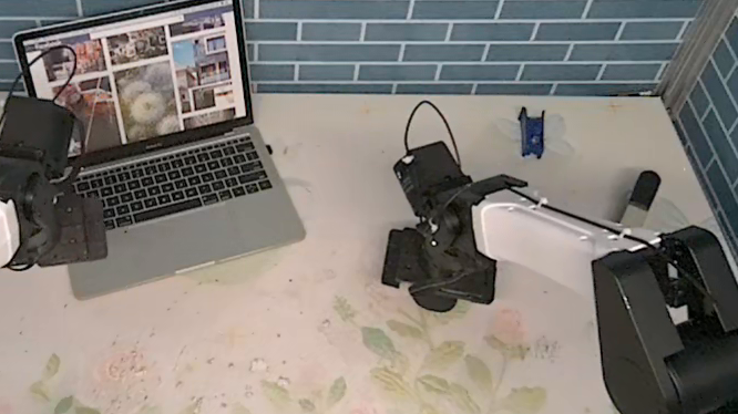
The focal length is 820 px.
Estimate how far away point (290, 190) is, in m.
1.12
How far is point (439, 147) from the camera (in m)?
0.86
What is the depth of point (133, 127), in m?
1.13
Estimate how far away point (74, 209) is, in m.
0.82
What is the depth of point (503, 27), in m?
1.16
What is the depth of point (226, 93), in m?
1.15
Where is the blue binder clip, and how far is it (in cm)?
(533, 128), 117.4 cm
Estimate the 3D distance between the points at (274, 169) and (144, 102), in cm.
20.2
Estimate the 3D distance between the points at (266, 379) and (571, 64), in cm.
67.4
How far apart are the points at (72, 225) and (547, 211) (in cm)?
44.8
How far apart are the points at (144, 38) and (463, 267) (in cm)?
50.8
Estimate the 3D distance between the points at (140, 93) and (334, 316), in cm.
39.7
